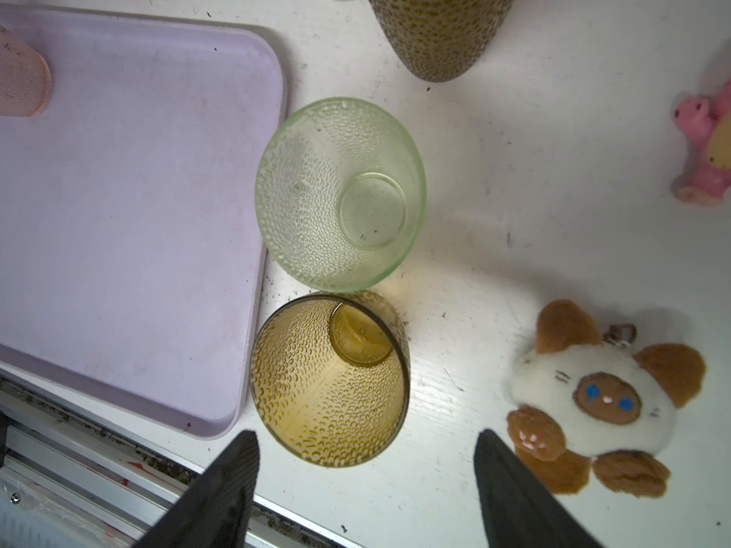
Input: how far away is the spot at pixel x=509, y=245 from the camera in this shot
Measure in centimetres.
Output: 18.4 cm
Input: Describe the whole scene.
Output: A white surface holds a pale purple tray on the left and several textured glass cups near the middle. A brown-and-white plush toy and a small pink figurine are on the right. Two dark gripper fingers reach in from the bottom edge.
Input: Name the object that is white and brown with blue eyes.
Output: A plush animal toy.
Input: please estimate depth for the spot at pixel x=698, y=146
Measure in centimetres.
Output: 15.5 cm
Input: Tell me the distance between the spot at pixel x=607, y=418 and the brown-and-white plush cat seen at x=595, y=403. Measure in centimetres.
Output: 0.9 cm
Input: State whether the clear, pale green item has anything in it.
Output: It is empty.
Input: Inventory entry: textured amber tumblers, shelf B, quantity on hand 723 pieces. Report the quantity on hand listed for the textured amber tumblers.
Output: The listed quantity on hand is 723 pieces.
